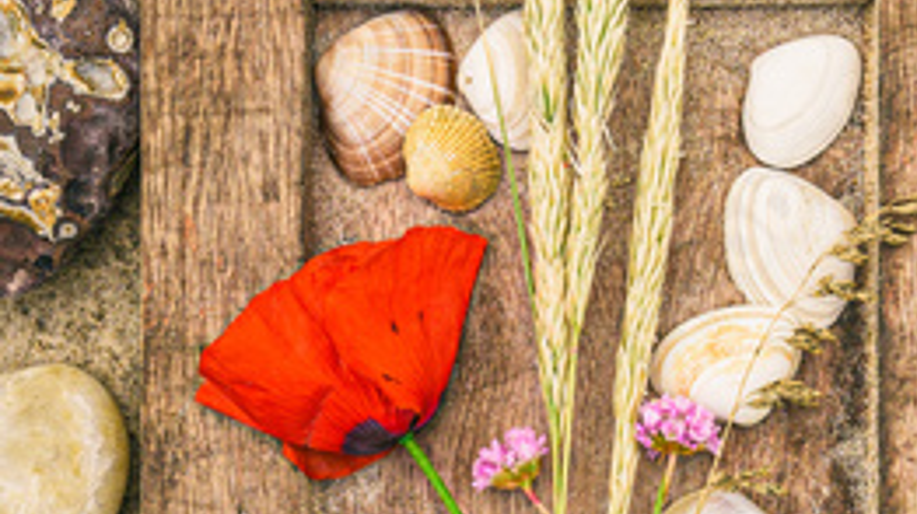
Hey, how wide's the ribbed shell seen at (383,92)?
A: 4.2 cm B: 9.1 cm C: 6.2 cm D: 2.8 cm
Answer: D: 2.8 cm
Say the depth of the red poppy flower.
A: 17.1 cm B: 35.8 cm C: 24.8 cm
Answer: B: 35.8 cm
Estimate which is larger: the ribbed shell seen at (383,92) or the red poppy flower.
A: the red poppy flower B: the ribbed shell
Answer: A: the red poppy flower
